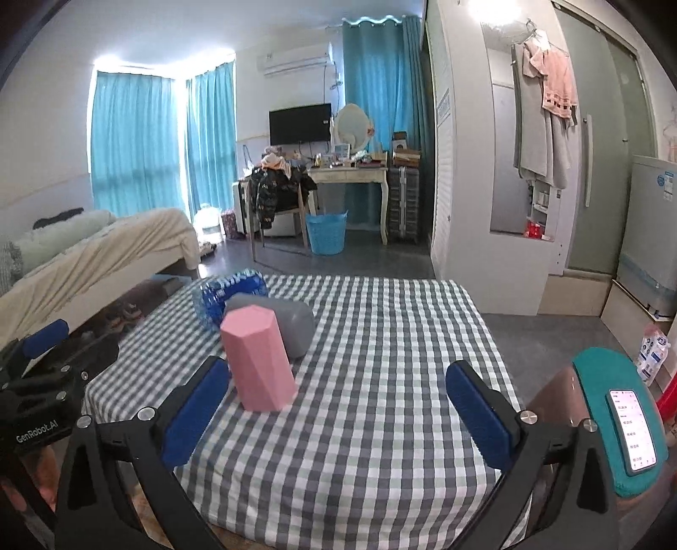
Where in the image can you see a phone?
(633, 425)

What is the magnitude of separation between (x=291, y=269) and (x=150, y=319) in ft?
5.110

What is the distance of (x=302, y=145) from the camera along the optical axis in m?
2.583

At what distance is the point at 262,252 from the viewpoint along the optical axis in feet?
7.625

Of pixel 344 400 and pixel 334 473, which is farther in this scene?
pixel 344 400

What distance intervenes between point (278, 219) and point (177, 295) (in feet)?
7.635

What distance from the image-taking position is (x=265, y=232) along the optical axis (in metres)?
2.764

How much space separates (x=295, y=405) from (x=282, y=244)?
7.865 ft

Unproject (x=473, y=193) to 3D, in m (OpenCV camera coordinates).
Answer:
(0.612, -0.413, 1.026)

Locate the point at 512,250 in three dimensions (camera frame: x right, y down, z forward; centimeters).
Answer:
(86.0, -16.9, 108.2)

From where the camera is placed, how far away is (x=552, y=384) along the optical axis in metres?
0.321

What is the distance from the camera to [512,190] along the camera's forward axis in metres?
0.972

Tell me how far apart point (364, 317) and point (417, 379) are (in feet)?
0.471

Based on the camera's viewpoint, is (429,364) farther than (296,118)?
No

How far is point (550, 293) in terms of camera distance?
1.131 metres

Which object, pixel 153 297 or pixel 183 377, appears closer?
pixel 183 377

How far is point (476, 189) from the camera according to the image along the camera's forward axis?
1012 millimetres

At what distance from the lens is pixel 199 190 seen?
325.0 centimetres
